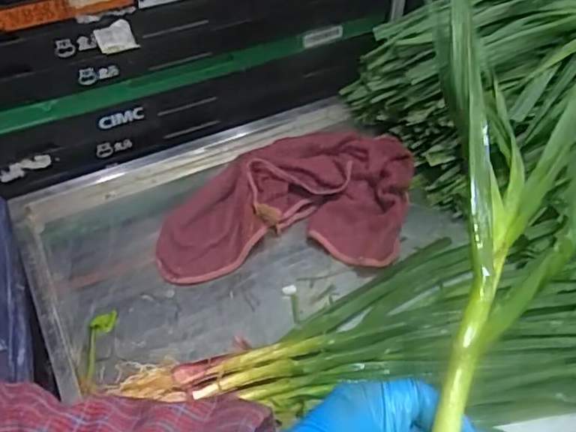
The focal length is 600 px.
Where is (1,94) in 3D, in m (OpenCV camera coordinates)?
(-0.318, -0.135, 0.665)

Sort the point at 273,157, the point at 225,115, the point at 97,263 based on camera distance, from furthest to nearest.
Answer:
1. the point at 97,263
2. the point at 225,115
3. the point at 273,157

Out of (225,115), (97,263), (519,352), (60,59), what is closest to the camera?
(519,352)

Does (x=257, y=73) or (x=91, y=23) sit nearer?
(x=91, y=23)

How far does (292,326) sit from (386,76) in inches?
14.68

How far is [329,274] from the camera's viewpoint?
680 mm

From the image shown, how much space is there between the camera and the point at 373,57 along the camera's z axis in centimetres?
83.0

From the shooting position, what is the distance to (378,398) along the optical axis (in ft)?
1.082

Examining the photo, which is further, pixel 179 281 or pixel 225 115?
pixel 225 115

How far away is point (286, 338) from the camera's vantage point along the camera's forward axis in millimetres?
615

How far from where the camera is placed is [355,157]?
75.0 centimetres

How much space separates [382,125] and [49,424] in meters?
0.613

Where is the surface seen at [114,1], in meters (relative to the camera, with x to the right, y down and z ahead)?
(-0.185, -0.229, 0.639)

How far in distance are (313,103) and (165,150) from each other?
0.726ft

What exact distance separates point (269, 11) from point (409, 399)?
1.803ft

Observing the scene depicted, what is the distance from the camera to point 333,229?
718mm

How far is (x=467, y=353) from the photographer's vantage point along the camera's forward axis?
0.334 metres

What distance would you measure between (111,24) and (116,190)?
207 mm

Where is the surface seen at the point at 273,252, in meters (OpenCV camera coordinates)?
(-0.017, 0.043, 0.706)

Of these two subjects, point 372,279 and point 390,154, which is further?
point 390,154

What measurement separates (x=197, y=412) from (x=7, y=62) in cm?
49.1

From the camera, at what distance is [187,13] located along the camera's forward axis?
694 millimetres

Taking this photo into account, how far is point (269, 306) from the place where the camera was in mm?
654
